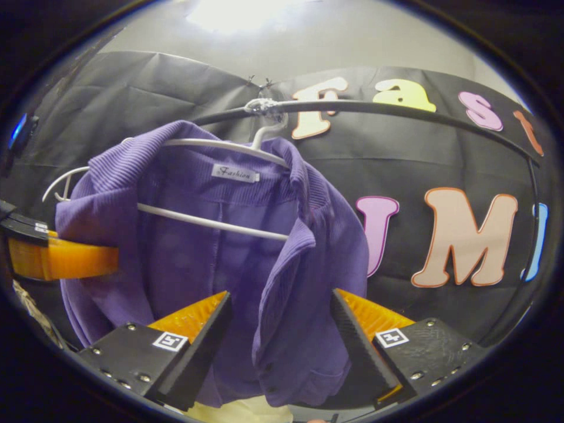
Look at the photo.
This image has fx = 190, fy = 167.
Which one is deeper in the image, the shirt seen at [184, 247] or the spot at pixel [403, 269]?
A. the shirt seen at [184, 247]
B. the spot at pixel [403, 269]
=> B
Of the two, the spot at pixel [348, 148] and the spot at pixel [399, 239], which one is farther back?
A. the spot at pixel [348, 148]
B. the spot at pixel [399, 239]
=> A
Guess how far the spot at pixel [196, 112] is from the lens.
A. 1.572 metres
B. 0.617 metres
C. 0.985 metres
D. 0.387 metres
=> B
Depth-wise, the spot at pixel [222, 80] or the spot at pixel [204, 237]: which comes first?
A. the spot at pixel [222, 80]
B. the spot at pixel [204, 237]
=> B
